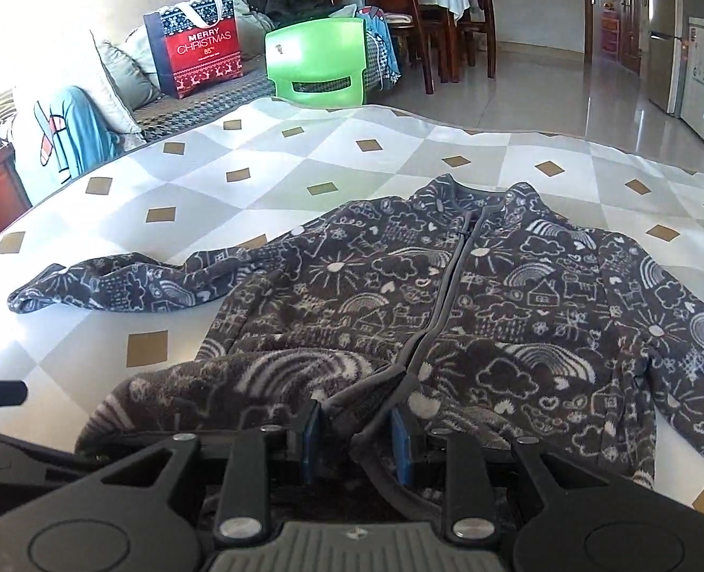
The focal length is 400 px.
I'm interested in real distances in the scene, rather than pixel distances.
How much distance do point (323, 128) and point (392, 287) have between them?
1.876ft

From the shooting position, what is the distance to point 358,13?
165.4 centimetres

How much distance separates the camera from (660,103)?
6.350 ft

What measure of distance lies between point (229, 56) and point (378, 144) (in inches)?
26.38

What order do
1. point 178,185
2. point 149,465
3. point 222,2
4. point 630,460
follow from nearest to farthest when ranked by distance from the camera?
point 149,465, point 630,460, point 178,185, point 222,2

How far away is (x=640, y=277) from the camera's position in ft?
1.046

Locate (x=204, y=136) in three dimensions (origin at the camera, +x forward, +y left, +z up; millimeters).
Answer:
(790, 323, 333)

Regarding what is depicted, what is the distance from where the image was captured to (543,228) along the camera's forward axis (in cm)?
39.1

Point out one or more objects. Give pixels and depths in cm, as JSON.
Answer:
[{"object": "quilted cover", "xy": [300, 162], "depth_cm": 71.2}, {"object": "dark patterned fleece jacket", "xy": [539, 311], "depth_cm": 31.3}, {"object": "green plastic chair", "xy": [321, 66], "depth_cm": 94.0}]

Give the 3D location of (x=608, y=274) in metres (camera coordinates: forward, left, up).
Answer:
(0.326, -0.247, 0.016)

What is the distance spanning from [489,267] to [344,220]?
6.49 inches

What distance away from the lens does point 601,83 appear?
249.0cm

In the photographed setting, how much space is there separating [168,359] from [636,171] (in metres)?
0.828

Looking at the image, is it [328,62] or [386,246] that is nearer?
[386,246]

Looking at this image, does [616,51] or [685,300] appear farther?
[616,51]

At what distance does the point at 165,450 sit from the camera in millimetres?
78

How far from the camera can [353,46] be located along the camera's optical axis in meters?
0.881

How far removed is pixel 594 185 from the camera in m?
0.566
